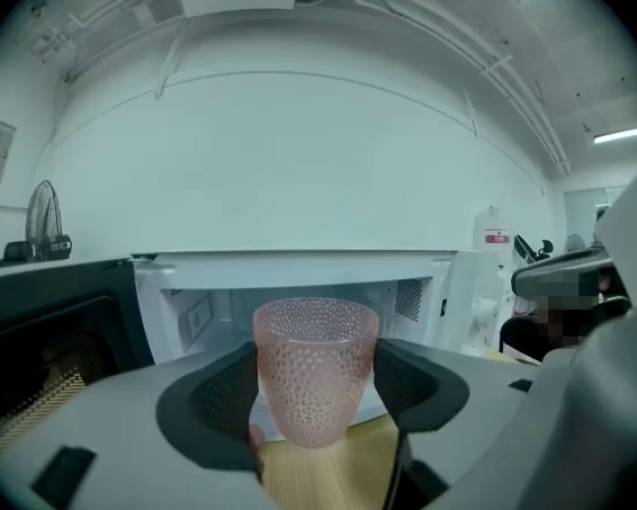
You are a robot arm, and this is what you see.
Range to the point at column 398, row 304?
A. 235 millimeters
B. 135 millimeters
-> A. 235 millimeters
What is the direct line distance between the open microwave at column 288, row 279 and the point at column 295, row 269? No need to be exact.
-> 10 millimeters.
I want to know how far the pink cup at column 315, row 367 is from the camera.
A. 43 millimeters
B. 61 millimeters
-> B. 61 millimeters
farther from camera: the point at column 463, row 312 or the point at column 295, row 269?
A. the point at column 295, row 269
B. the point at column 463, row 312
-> B. the point at column 463, row 312
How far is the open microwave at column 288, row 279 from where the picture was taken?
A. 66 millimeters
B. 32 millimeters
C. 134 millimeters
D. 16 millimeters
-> C. 134 millimeters
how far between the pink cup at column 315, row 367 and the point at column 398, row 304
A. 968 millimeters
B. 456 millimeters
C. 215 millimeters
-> C. 215 millimeters
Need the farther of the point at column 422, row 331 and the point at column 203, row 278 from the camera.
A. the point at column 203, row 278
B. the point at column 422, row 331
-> B. the point at column 422, row 331
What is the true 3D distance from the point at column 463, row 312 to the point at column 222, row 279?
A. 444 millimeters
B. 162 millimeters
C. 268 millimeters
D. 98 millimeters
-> C. 268 millimeters
